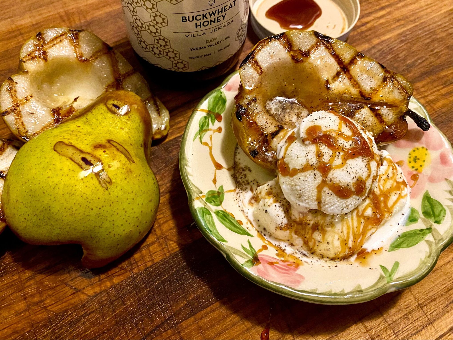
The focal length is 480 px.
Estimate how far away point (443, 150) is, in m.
0.289
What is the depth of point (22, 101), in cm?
31.1
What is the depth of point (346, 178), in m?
0.257
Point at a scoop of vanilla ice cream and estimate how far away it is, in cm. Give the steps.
Location: (327, 164)
Opposite edges: (291, 209), (359, 125)
Span in pixels = √((359 - 291)² + (209 - 125)²) = 108 px
Real span ≈ 5.9 cm
Depth = focal length × real span / span in pixels = 480 × 5.9 / 108 = 26.2 cm
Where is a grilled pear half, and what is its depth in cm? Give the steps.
Location: (311, 89)
Opposite edges: (238, 93), (412, 89)
Span in pixels = √((412 - 238)² + (93 - 89)²) = 174 px
Real span ≈ 10.6 cm
Depth = focal length × real span / span in pixels = 480 × 10.6 / 174 = 29.2 cm
